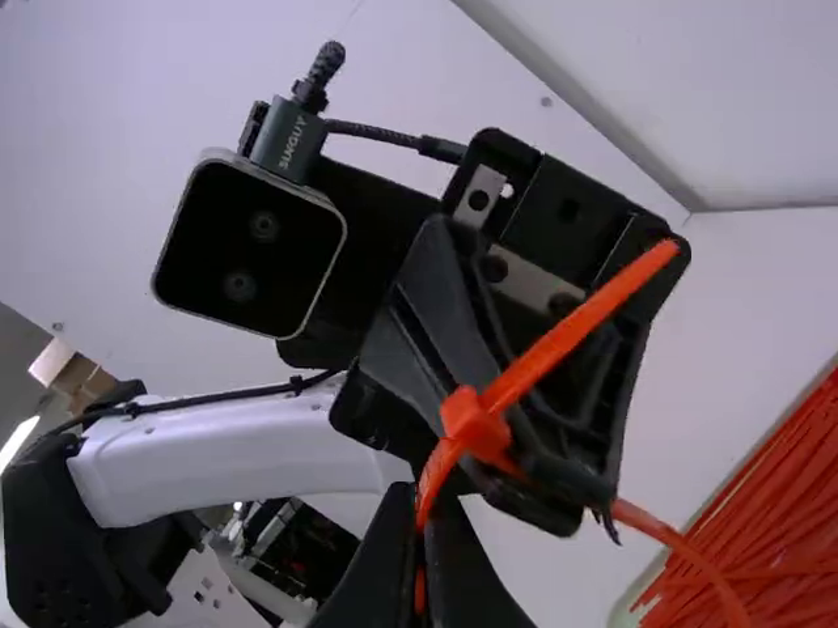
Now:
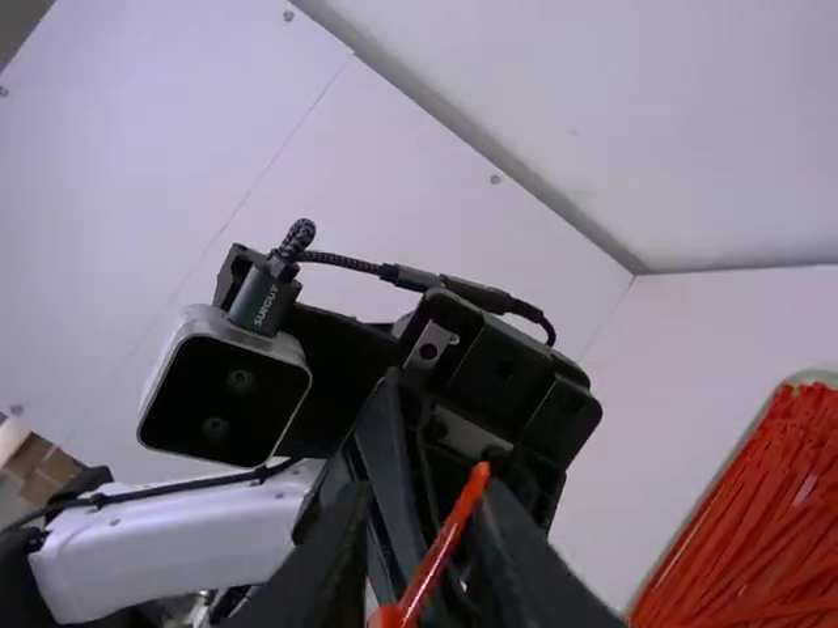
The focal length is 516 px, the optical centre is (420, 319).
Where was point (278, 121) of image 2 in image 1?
[315, 30]
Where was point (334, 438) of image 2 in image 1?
moved
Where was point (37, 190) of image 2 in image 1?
[67, 102]
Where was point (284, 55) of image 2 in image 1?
out of view
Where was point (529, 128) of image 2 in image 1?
[590, 42]
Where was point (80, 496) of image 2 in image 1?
[115, 406]
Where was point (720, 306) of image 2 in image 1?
[790, 247]
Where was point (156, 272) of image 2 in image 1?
hidden
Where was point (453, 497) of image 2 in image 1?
moved
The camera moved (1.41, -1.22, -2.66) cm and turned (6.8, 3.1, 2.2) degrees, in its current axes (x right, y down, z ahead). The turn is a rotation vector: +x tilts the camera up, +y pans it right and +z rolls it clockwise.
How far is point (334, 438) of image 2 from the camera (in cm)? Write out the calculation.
Match in image 1: it moved, so can't triangulate
Estimated depth ~ 18.1 cm
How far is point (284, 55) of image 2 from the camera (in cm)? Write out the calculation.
Match in image 1: out of view, so can't triangulate
Estimated depth ~ 79.9 cm
